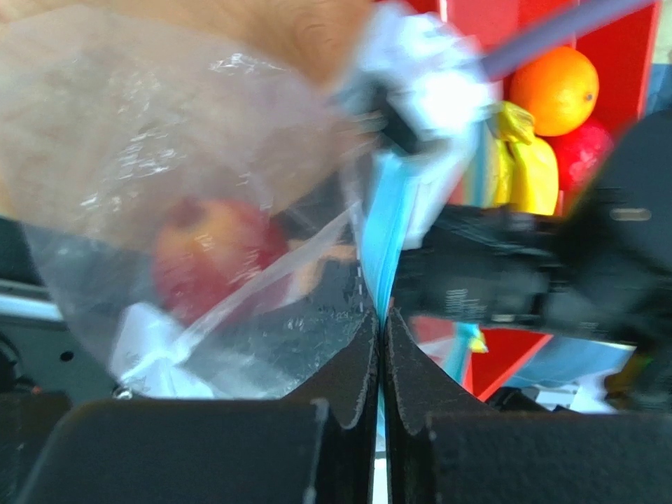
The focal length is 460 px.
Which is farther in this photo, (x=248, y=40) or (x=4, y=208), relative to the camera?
(x=248, y=40)

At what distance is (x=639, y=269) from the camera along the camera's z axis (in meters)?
0.123

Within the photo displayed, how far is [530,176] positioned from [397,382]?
0.355m

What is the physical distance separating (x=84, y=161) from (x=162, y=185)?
0.129ft

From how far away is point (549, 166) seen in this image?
0.398m

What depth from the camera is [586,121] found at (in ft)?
1.420

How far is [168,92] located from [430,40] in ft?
0.542

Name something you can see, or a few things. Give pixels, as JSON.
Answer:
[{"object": "blue zip strip", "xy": [394, 225]}, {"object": "red apple", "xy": [212, 247]}]

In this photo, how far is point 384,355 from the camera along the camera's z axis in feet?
0.342

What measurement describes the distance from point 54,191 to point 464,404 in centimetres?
26.5

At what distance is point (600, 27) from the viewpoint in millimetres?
425

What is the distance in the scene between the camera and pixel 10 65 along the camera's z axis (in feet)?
0.721

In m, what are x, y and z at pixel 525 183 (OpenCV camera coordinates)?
(0.170, -0.062, 0.391)

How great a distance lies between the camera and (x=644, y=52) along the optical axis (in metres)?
0.403

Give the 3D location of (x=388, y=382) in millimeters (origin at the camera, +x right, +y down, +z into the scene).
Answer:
(10, 25, 88)

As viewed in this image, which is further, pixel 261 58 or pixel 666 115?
pixel 261 58

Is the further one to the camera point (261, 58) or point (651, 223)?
point (261, 58)

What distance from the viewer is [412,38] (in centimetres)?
14.6
